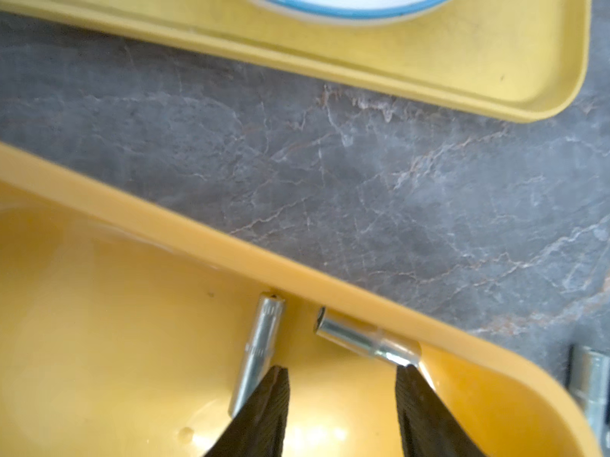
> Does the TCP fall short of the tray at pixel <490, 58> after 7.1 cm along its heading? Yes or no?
yes
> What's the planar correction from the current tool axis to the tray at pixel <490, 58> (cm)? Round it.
right: 8 cm and up: 10 cm
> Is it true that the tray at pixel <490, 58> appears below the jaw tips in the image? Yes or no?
no
